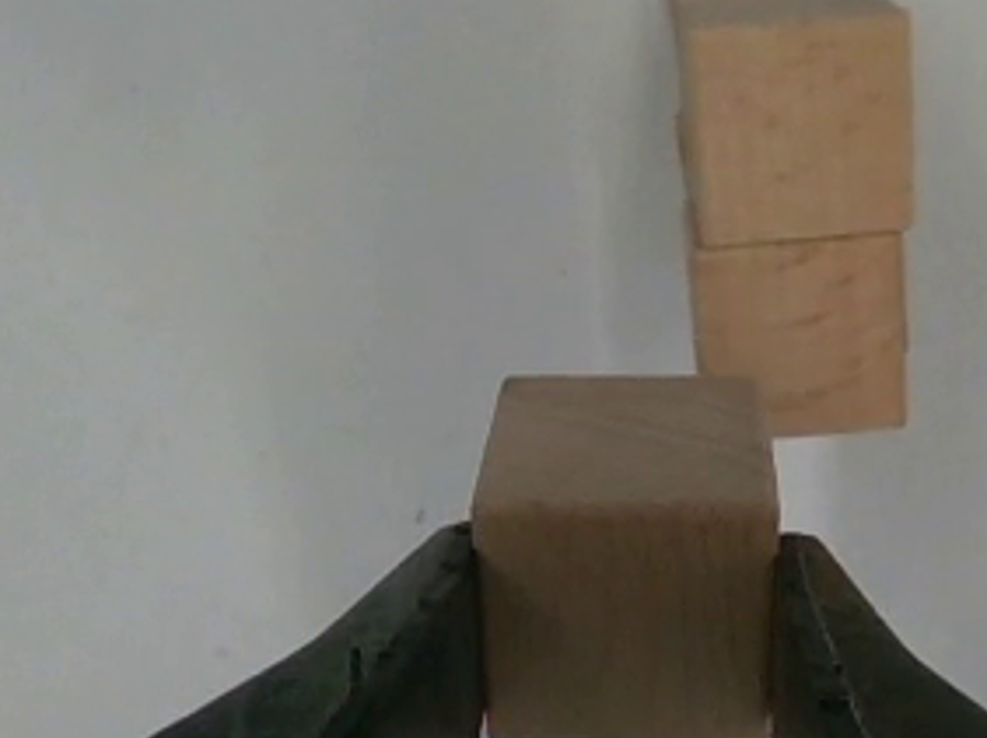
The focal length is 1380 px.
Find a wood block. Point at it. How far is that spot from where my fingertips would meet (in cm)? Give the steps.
Where the fingertips would meet: pixel (630, 559), depth ≈ 14.9 cm
Wood block: pixel (624, 501), depth ≈ 13.4 cm
Ahead = object depth − fingertip depth = 13.4 − 14.9 = -1.5 cm
Right of the fingertips ≈ 0.0 cm
Down from the fingertips ≈ -0.7 cm
Total distance = √(ahead² + right² + down²) = √((-1.5)² + 0.0² + (-0.7)²) = 1.7 cm
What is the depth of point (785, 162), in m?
0.186
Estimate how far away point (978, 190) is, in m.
0.326
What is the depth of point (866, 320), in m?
0.195
